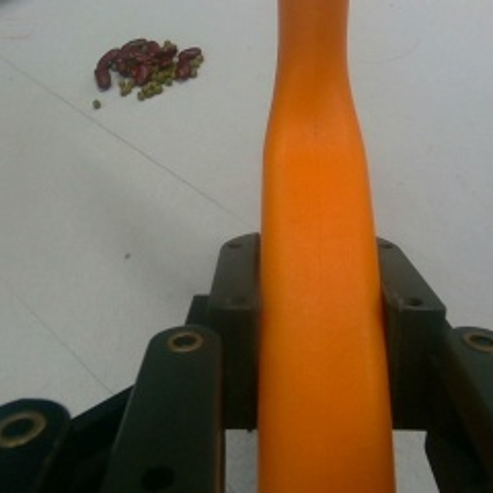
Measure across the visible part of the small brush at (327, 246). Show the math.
True size ≈ 2.3 cm
Endpoints: (260, 248), (377, 245)
Size in pixels = √((377 - 260)² + (248 - 245)²) = 117 px
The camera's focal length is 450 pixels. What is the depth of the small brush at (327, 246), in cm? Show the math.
Depth = focal length × true size / size in pixels = 450 × 2.3 / 117 = 8.8 cm
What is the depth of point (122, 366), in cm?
17.7
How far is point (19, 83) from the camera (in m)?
0.273
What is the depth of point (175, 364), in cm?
6.5
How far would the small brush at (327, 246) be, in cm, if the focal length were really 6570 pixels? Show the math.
Depth = focal length × true size / size in pixels = 6570 × 2.3 / 117 = 129.2 cm
